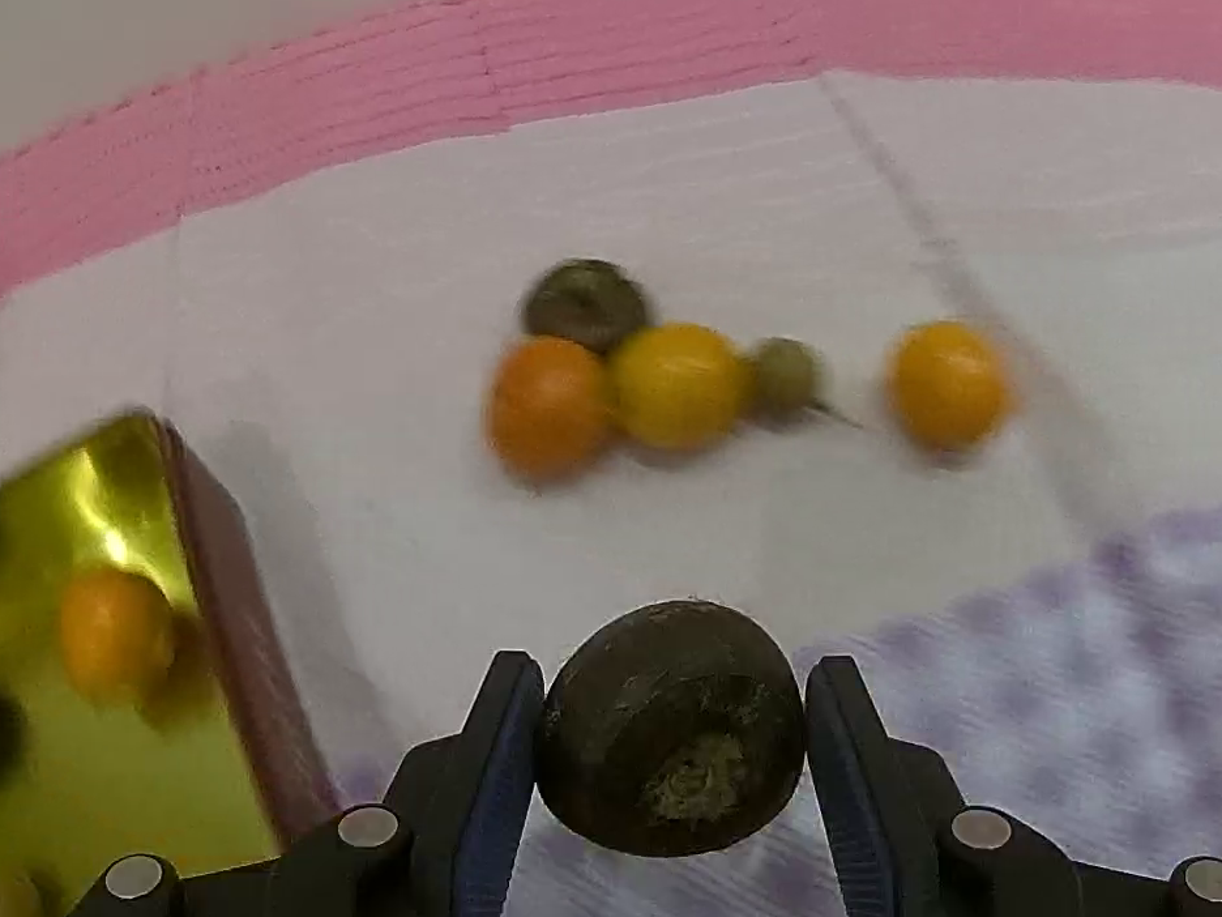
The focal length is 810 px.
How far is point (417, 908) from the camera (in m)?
0.07
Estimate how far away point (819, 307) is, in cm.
27.0
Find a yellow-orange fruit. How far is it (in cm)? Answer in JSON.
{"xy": [678, 386], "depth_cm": 21.6}
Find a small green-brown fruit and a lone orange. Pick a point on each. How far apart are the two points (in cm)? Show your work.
Small green-brown fruit: at (786, 372), depth ~ 23.1 cm
Lone orange: at (945, 386), depth ~ 22.2 cm
Offset across the image ~ 4.6 cm
Depth offset = 23.1 - 22.2 = 0.9 cm
Distance = sqrt(offset across the image**2 + depth offset**2) = sqrt(4.6**2 + 0.9**2) = 4.7 cm
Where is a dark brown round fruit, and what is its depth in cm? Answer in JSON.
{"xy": [671, 747], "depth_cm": 10.4}
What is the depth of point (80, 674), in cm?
17.3
